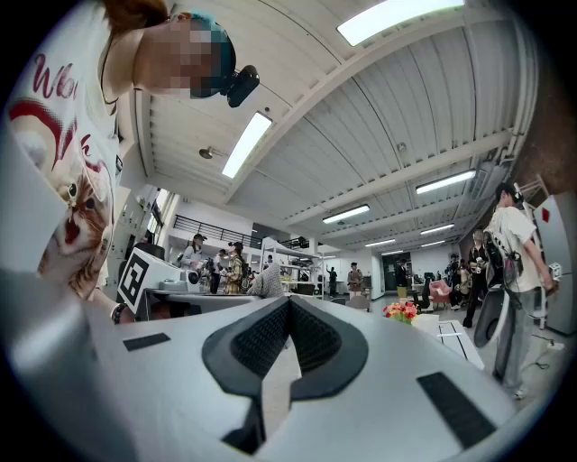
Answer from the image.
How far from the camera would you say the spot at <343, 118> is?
About 1415 millimeters
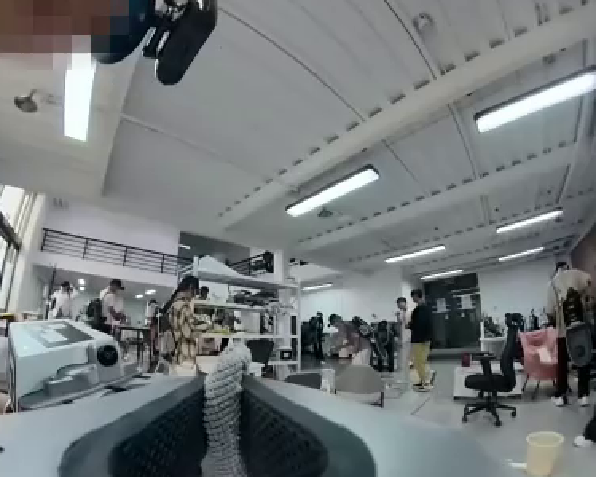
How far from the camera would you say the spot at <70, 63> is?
About 884 millimeters
